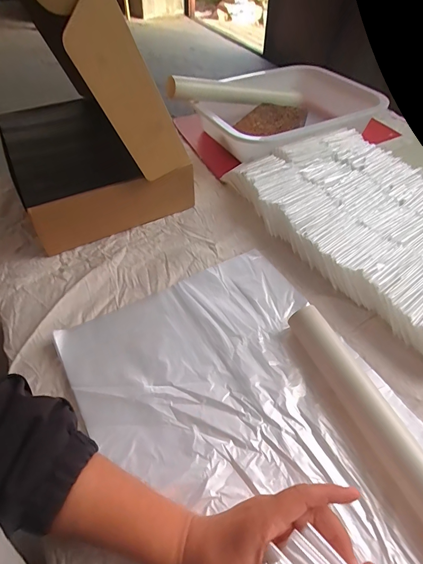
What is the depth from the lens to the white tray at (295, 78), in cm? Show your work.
Edge pixels: (209, 135), (374, 90)
Actual size across the view: about 37.1 cm
Apparent size = sqrt((374 - 209)^2 + (135 - 90)^2) = 171 px
Focal length: about 340 px
Distance = focal length * actual size / apparent size = 340 * 37.1 / 171 = 73.8 cm
